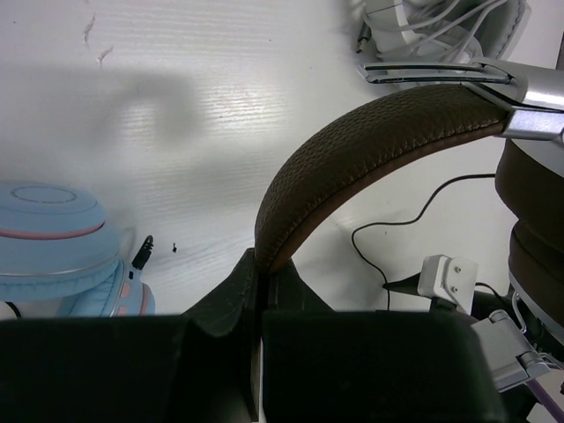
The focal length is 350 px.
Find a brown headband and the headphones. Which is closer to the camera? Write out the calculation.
Brown headband: pixel (408, 125), depth ≈ 9.2 cm
Headphones: pixel (59, 246), depth ≈ 19.2 cm
Comparison: 9.2 < 19.2
Closer: brown headband
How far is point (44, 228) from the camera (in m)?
0.19
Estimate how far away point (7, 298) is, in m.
0.19
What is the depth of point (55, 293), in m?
0.20
